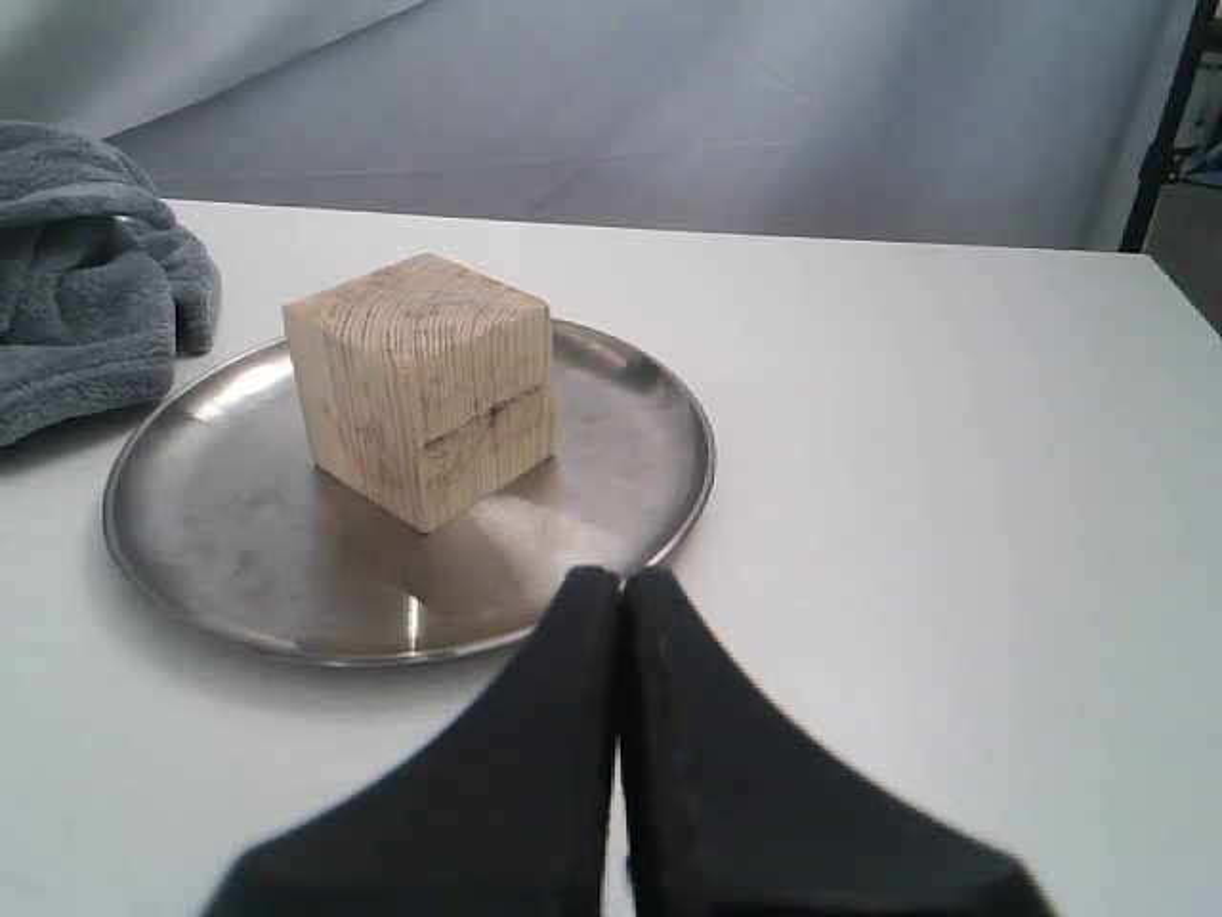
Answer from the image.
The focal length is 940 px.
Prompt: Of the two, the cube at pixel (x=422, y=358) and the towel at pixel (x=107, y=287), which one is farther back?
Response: the towel

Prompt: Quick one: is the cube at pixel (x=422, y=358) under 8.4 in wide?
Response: yep

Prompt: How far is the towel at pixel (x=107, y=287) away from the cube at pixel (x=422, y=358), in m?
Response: 0.226 m

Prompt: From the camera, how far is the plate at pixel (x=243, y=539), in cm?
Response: 38.9 cm

